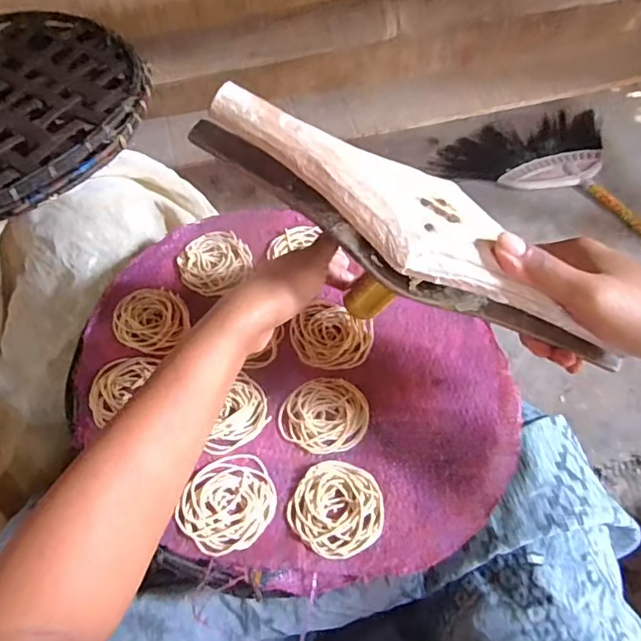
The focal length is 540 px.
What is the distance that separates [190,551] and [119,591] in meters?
0.088

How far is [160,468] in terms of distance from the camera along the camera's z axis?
1.022 feet

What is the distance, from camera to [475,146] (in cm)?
118.4

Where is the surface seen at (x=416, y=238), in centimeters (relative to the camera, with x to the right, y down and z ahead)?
(5.5, -4.6, 32.4)

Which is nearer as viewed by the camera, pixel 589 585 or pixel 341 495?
pixel 341 495

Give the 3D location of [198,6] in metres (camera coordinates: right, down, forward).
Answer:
(-0.218, -0.547, 0.972)

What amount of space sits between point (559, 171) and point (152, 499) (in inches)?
42.34

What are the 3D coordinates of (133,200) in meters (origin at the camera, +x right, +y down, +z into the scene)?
(-0.194, -0.120, 0.553)

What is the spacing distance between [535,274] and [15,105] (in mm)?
574

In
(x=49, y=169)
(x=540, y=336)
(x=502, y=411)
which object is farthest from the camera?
(x=49, y=169)

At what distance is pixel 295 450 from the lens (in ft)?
1.375

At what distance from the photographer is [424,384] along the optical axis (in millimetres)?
452

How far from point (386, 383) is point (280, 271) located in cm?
14.4

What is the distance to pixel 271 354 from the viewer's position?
46.9 centimetres

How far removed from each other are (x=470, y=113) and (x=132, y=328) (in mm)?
527

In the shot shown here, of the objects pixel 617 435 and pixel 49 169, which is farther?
pixel 617 435

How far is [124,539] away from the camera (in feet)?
0.947

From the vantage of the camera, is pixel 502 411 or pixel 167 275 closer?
pixel 502 411

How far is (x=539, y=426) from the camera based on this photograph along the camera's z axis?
0.530 m

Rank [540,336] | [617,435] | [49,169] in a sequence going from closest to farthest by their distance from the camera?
1. [540,336]
2. [49,169]
3. [617,435]

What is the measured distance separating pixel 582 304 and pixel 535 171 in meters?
0.909

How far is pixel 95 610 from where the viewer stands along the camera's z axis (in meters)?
0.273

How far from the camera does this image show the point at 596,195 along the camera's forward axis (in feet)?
3.624
